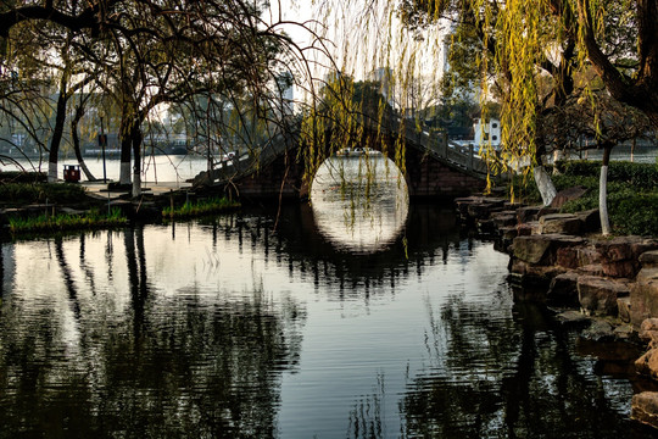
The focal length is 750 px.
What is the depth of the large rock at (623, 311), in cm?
985.9
